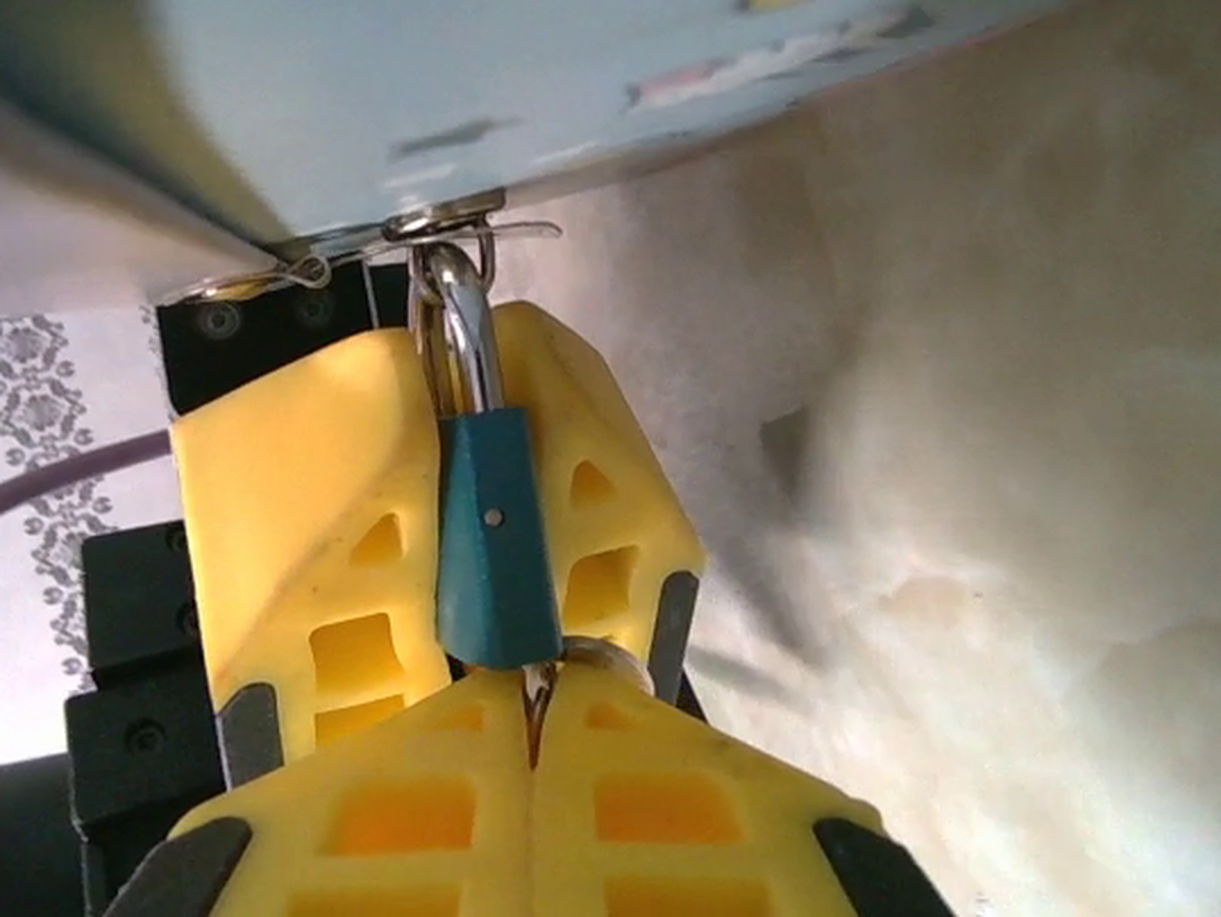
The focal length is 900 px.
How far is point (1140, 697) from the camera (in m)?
0.078
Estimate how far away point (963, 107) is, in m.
0.078
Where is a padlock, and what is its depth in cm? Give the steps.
Pixel: (498, 620)
Edge pixels: (446, 244), (504, 667)
Apparent size = sqrt((504 - 446)^2 + (667 - 244)^2) = 427 px
Actual size: about 4.1 cm
Depth = focal length * actual size / apparent size = 900 * 4.1 / 427 = 8.6 cm
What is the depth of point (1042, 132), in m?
0.070
